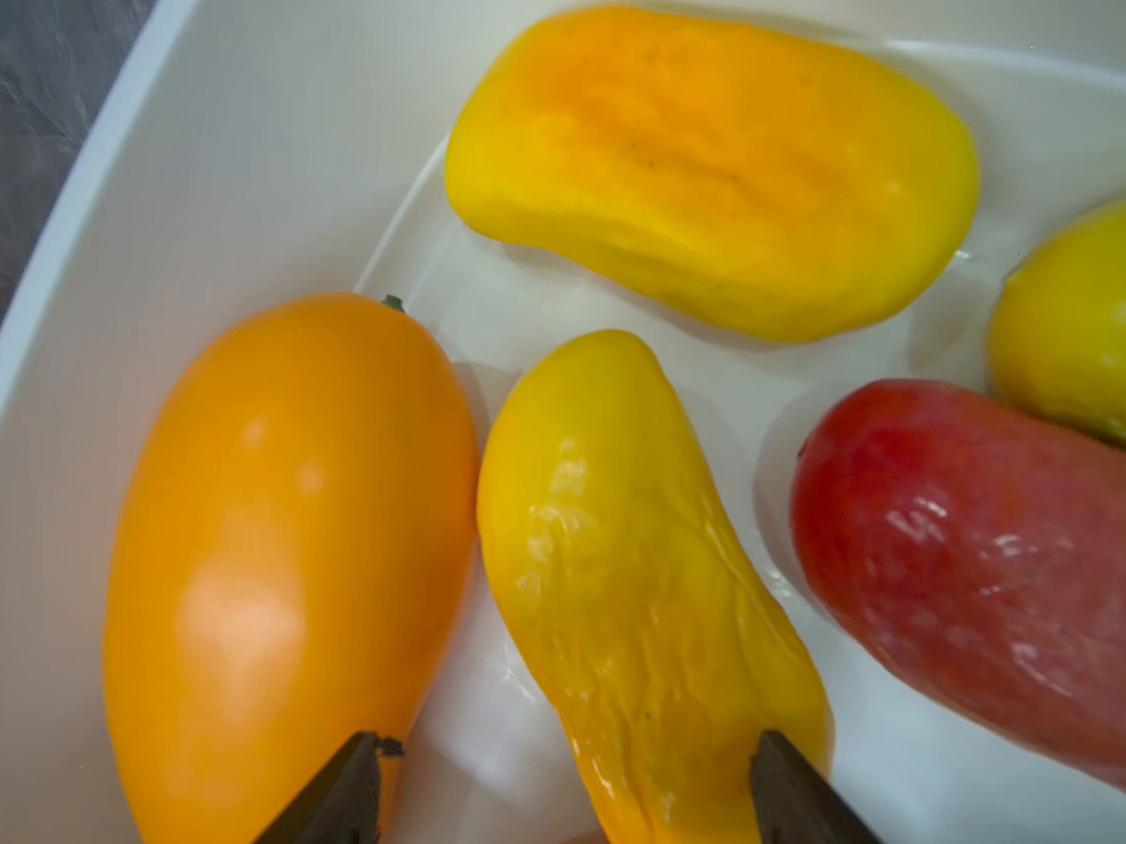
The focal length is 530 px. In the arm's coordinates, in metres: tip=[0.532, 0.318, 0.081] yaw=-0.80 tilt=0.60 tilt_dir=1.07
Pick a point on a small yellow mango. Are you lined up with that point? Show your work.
Small yellow mango: pixel (645, 618)
Going straight down, the gripper lands at: (580, 735)
Offset right in the picture ≈ 0.013 m
Offset up in the picture ≈ 0.022 m
Picture right, in the arm's axes = (cos(yaw), sin(yaw)) = (cos(-0.80), sin(-0.80)) = (0.697, -0.717)
Picture up, in the arm's axes = (-sin(yaw), cos(yaw)) = (0.717, 0.697)
Move = offset right × picture right + offset up × picture up = 0.013 × (0.697, -0.717) + 0.022 × (0.717, 0.697) = (0.025, 0.006) m
New position = tip + move = (0.532, 0.318) + (0.025, 0.006) = (0.557, 0.324) m
Length of the move = √(0.025² + 0.006²) = 0.026 m
Lined up (within 0.02 m)? 0.026 ≥ 0.02, so no
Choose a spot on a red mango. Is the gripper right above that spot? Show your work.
Red mango: pixel (1051, 612)
Going straight down, the gripper lands at: (580, 735)
Offset right in the picture ≈ 0.084 m
Offset up in the picture ≈ 0.025 m
Picture right, in the arm's axes = (cos(yaw), sin(yaw)) = (cos(-0.80), sin(-0.80)) = (0.697, -0.717)
Picture up, in the arm's axes = (-sin(yaw), cos(yaw)) = (0.717, 0.697)
Move = offset right × picture right + offset up × picture up = 0.084 × (0.697, -0.717) + 0.025 × (0.717, 0.697) = (0.076, -0.043) m
New position = tip + move = (0.532, 0.318) + (0.076, -0.043) = (0.608, 0.275) m
Length of the move = √(0.076² + (-0.043)²) = 0.087 m
Lined up (within 0.02 m)? 0.087 ≥ 0.02, so no
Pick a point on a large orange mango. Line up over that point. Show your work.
Large orange mango: pixel (284, 570)
Going straight down, the gripper lands at: (580, 735)
Offset right in the picture ≈ -0.061 m
Offset up in the picture ≈ 0.030 m
Picture right, in the arm's axes = (cos(yaw), sin(yaw)) = (cos(-0.80), sin(-0.80)) = (0.697, -0.717)
Picture up, in the arm's axes = (-sin(yaw), cos(yaw)) = (0.717, 0.697)
Move = offset right × picture right + offset up × picture up = -0.061 × (0.697, -0.717) + 0.030 × (0.717, 0.697) = (-0.021, 0.065) m
New position = tip + move = (0.532, 0.318) + (-0.021, 0.065) = (0.511, 0.383) m
Length of the move = √((-0.021)² + 0.065²) = 0.068 m
Lined up to begin with (within 0.02 m)? 0.068 ≥ 0.02, so no
